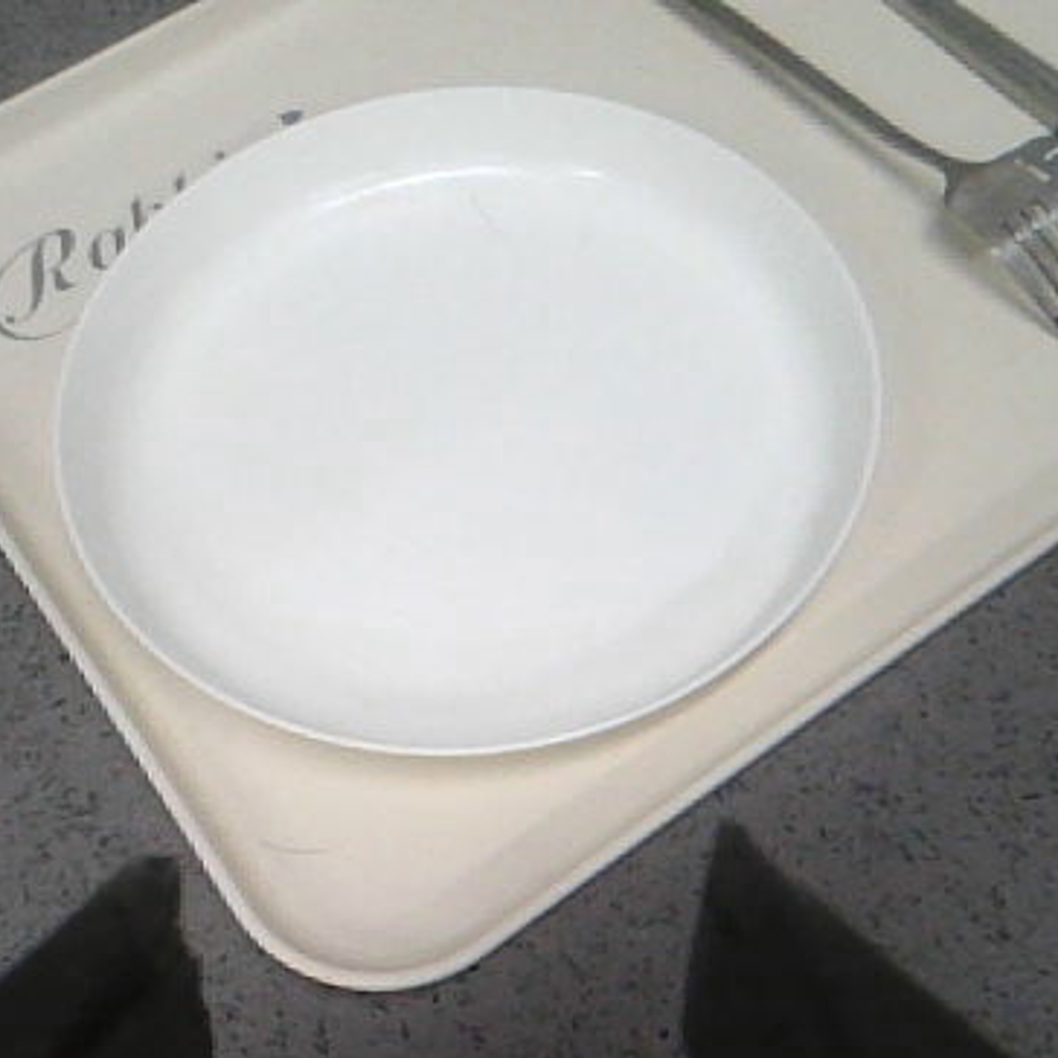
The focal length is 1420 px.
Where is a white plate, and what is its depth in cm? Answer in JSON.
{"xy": [472, 405], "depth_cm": 34.0}
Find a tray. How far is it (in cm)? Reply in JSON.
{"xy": [376, 870], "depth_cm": 28.7}
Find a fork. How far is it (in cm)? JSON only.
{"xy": [1001, 202], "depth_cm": 34.1}
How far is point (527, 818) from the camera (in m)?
0.290
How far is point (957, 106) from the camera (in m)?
0.376
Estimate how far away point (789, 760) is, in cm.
29.2
